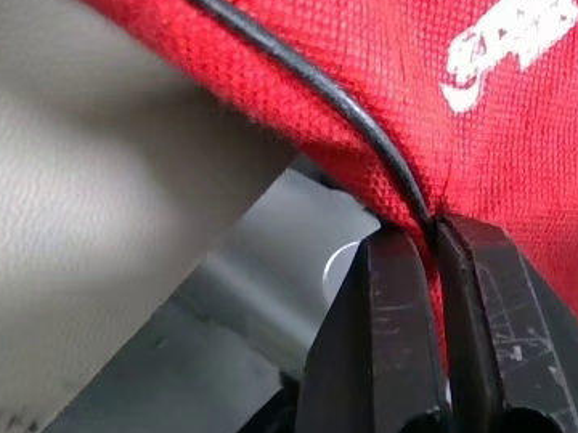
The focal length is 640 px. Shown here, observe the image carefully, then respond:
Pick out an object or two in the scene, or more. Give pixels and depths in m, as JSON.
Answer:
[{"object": "white logo", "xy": [509, 28], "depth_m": 0.106}]

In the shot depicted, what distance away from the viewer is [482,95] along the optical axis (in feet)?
0.34

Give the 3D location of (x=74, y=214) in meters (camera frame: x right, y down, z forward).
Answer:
(-0.029, 0.000, 0.091)

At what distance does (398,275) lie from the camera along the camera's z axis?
78 mm

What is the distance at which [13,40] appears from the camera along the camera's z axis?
3.24 inches

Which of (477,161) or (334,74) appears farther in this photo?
(477,161)

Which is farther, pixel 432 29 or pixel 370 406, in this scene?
pixel 432 29

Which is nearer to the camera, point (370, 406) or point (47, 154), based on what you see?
point (370, 406)

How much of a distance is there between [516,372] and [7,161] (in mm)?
67

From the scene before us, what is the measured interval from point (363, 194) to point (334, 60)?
2.4 cm

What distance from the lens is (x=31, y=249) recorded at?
0.289 feet

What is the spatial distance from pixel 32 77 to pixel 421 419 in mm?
64

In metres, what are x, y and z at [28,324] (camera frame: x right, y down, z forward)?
(-0.034, 0.014, 0.089)

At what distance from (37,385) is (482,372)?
5.9 cm

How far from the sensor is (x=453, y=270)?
7.9 cm

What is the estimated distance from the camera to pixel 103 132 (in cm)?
9.1

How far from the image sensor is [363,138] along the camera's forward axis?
8.1 centimetres

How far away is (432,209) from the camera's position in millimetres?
95
